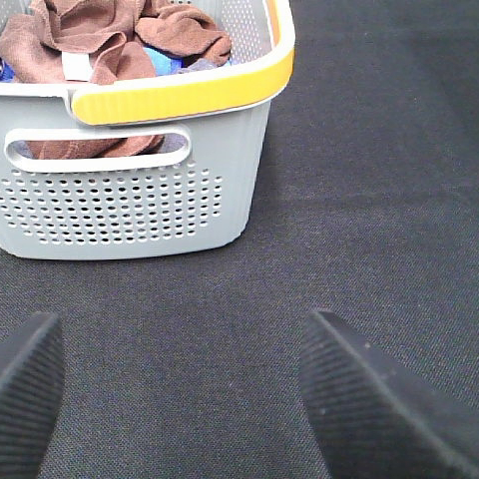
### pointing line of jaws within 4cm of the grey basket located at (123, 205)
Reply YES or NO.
NO

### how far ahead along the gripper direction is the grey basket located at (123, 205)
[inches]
About 9.5in, forward only.

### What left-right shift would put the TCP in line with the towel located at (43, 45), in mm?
Estimate: 127mm left.

